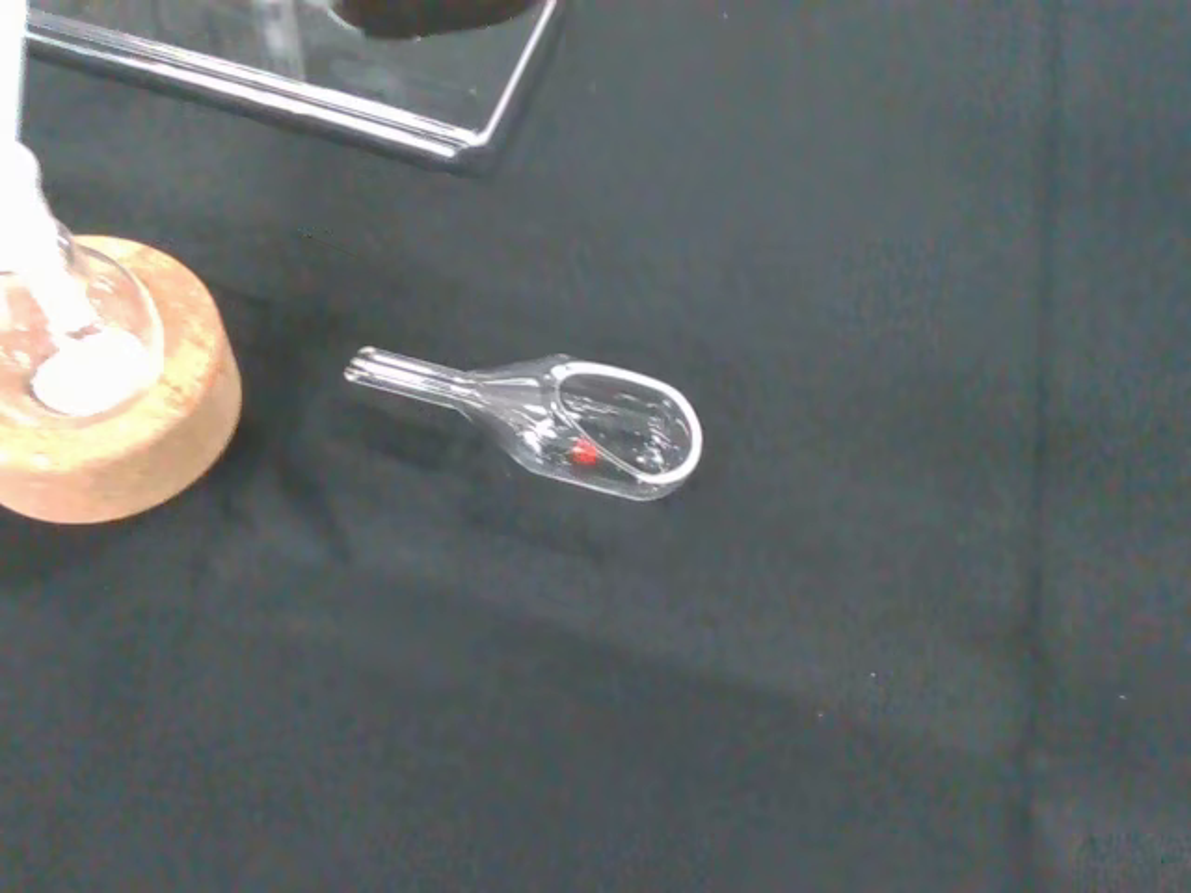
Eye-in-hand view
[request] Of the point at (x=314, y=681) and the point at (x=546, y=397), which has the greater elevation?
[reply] The point at (x=546, y=397)
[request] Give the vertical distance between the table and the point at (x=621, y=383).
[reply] 2.2 centimeters
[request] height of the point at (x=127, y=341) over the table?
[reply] 3.4 centimeters
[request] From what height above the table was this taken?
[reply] 29.2 centimeters
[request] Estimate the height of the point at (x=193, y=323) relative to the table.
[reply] 3.0 centimeters
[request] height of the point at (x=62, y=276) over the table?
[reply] 5.7 centimeters
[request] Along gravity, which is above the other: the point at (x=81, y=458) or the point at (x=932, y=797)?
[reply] The point at (x=81, y=458)
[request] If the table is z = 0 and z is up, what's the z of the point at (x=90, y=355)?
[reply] 3.3 centimeters
